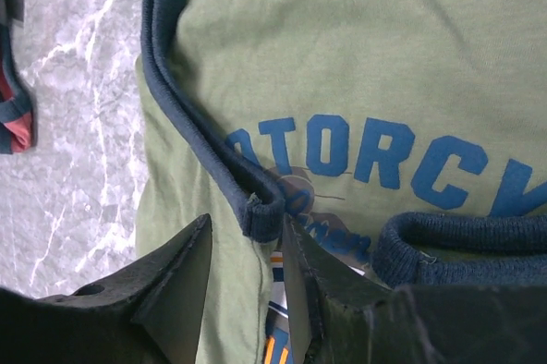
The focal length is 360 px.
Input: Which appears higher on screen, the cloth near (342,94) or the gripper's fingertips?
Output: The cloth near (342,94) is higher in the camera image.
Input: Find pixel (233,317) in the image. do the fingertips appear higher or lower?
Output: In the image, the fingertips appear higher than pixel (233,317).
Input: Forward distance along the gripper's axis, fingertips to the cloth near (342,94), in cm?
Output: About 4.3 centimetres, forward only.
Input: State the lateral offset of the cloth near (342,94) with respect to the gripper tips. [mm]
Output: I'd say 40 millimetres to the right.
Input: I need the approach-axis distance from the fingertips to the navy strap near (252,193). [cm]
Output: It's 2.4 centimetres.
